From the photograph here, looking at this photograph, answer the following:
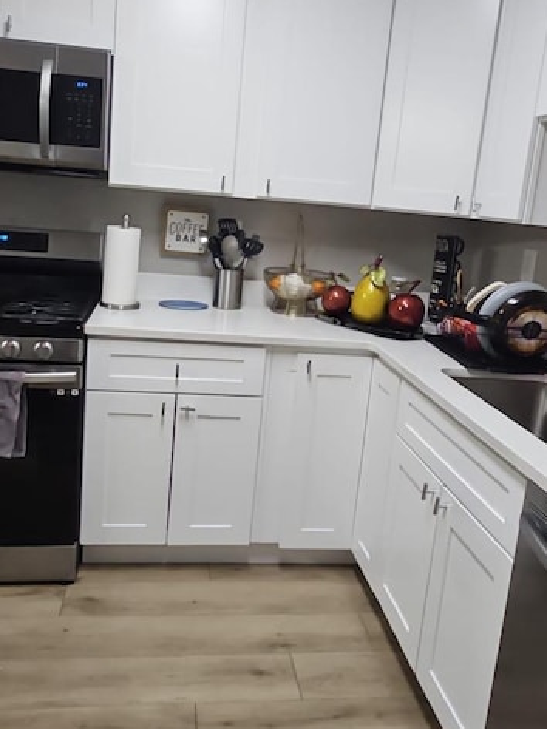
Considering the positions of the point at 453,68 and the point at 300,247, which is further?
the point at 300,247

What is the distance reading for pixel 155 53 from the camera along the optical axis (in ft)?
7.50

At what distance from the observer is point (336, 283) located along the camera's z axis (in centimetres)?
271

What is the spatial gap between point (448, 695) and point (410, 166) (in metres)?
1.77

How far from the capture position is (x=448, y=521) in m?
1.75

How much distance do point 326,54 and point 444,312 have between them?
3.65 feet

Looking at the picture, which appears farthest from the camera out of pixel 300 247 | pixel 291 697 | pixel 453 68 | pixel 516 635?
pixel 300 247

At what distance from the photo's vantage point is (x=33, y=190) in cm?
260

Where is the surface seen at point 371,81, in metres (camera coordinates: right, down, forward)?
(0.38, -1.09, 2.41)

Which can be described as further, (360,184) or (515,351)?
(360,184)

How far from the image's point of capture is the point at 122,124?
2320mm

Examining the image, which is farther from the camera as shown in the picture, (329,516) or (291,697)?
(329,516)

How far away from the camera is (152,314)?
2424mm

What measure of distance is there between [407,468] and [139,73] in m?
1.68

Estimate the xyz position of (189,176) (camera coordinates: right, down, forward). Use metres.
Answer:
(-0.32, -0.72, 2.41)

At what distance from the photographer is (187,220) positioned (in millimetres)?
2717

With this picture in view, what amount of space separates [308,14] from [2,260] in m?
1.53

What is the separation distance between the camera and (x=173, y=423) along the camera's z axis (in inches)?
91.9

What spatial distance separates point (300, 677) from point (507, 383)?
3.60ft

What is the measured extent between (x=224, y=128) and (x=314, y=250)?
713mm

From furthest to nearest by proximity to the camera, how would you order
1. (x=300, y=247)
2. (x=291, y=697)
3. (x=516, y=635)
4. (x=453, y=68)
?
(x=300, y=247) → (x=453, y=68) → (x=291, y=697) → (x=516, y=635)

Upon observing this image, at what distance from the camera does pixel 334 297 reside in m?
2.56

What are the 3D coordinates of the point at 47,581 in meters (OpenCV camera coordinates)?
(-0.81, 0.77, 2.35)
